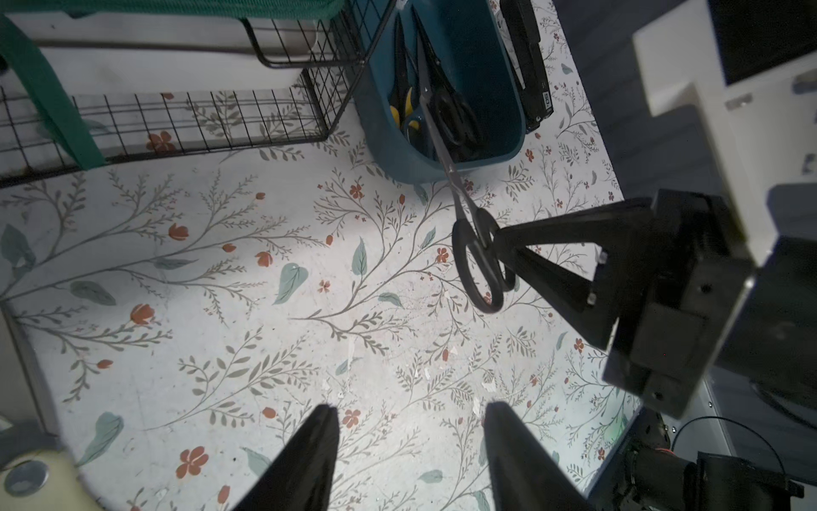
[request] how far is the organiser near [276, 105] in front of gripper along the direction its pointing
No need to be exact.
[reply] 21 centimetres more.
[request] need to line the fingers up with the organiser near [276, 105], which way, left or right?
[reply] Left, I think.
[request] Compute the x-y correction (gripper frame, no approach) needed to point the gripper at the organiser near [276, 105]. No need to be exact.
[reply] Shift 11 centimetres to the left and 8 centimetres up.
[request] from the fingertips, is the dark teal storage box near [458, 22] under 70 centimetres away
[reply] yes
